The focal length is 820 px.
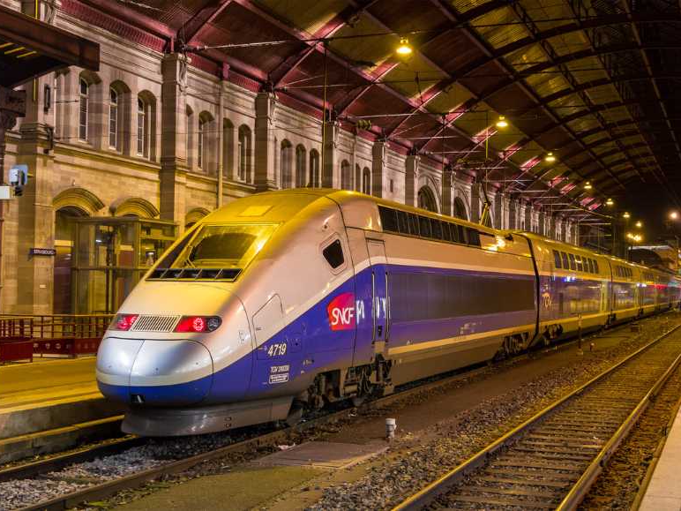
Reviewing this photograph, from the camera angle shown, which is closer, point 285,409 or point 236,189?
point 285,409

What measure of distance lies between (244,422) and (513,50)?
35.6m

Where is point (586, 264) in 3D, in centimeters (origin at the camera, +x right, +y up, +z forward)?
(964, -35, 3213)

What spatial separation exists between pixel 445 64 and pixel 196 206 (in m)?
16.6

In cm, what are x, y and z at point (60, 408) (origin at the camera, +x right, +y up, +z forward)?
(-391, -213, 1138)

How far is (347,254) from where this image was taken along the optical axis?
12.3m

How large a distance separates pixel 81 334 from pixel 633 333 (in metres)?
26.6

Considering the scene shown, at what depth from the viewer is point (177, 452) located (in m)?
10.5

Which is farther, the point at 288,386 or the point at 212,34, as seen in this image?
the point at 212,34

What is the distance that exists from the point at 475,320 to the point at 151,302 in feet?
32.8

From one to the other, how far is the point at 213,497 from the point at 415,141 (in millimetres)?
43808

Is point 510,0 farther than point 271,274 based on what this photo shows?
Yes

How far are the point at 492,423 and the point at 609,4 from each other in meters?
35.0

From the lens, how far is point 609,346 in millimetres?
30242

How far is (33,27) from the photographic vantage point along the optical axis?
1128cm

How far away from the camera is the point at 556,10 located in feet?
132

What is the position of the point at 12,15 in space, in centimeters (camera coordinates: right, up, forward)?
(-435, 318, 1081)

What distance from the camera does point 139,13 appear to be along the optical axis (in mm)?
27703

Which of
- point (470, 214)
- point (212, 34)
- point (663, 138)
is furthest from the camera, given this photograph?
point (663, 138)

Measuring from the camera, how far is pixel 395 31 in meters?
36.2

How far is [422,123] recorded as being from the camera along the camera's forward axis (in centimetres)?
4844

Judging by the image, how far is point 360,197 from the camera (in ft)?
43.8

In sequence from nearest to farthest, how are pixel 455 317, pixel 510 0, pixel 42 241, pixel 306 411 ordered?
pixel 306 411 < pixel 455 317 < pixel 42 241 < pixel 510 0
